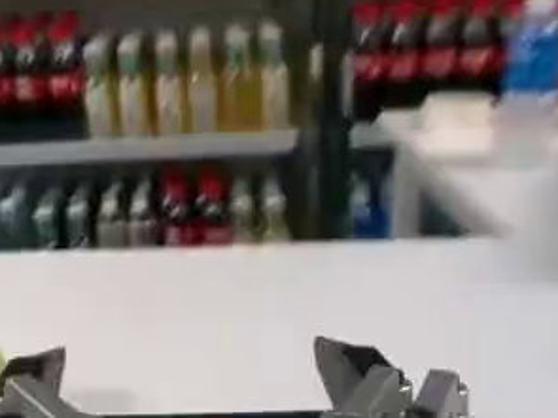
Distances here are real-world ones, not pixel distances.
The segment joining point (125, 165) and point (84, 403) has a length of 1177 millimetres.
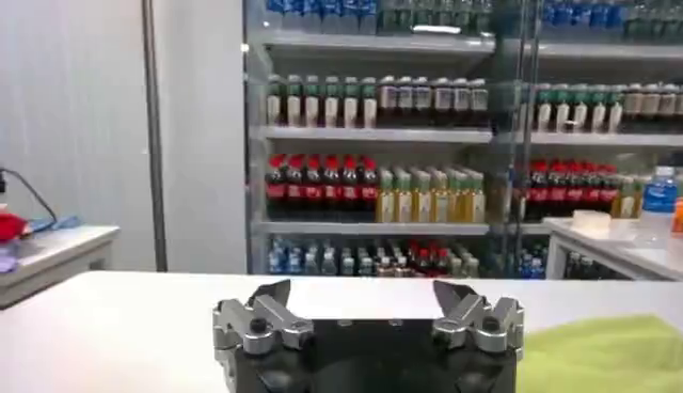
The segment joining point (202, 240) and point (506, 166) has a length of 1584 millimetres.
